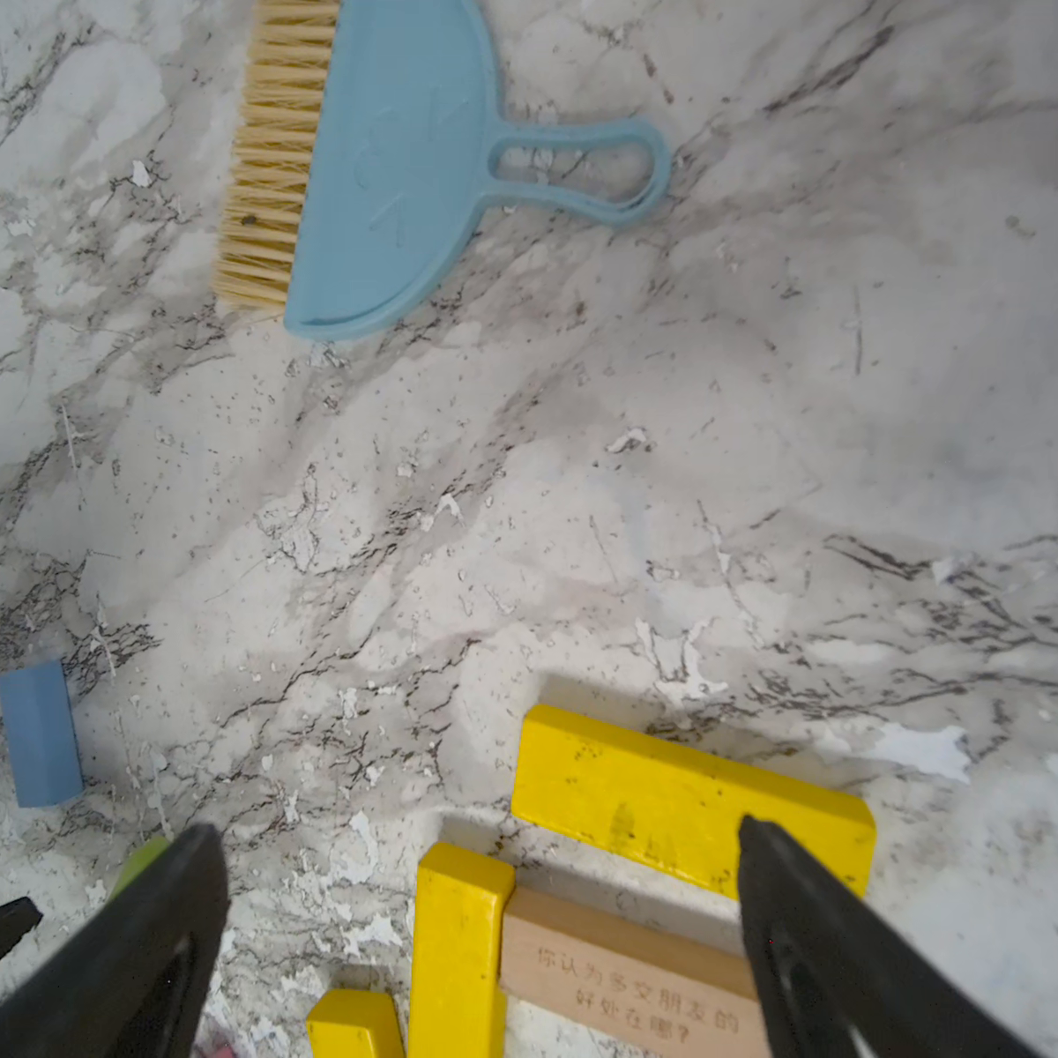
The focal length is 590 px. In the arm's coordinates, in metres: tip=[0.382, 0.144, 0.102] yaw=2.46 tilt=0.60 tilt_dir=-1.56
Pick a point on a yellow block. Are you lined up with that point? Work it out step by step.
Yellow block: at (651, 796)
Spot straight below the gripper: (594, 698)
Error right in the picture ~ 0.019 m
Error up in the picture ~ -0.020 m
Picture right, in the arm's axes = (cos(yaw), sin(yaw)) = (cos(2.46), sin(2.46)) = (-0.777, 0.630)
Picture up, in the arm's axes = (-sin(yaw), cos(yaw)) = (-0.630, -0.777)
Move = error right * picture right + error up * picture up = 0.019 * (-0.777, 0.630) + (-0.020) * (-0.630, -0.777) = (-0.002, 0.028) m
Goal = tip + move = (0.382, 0.144) + (-0.002, 0.028) = (0.380, 0.172) m
Length of the move = sqrt((-0.002)**2 + 0.028**2) = 0.028 m
Lined up (within 0.02 m)? 0.028 >= 0.02, so no
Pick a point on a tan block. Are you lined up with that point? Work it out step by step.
Tan block: at (623, 982)
Spot straight below the gripper: (594, 698)
Error right in the picture ~ 0.011 m
Error up in the picture ~ -0.072 m
Picture right, in the arm's axes = (cos(yaw), sin(yaw)) = (cos(2.46), sin(2.46)) = (-0.777, 0.630)
Picture up, in the arm's axes = (-sin(yaw), cos(yaw)) = (-0.630, -0.777)
Move = error right * picture right + error up * picture up = 0.011 * (-0.777, 0.630) + (-0.072) * (-0.630, -0.777) = (0.037, 0.063) m
Goal = tip + move = (0.382, 0.144) + (0.037, 0.063) = (0.419, 0.207) m
Length of the move = sqrt(0.037**2 + 0.063**2) = 0.073 m
Lined up (within 0.02 m)? 0.073 >= 0.02, so no
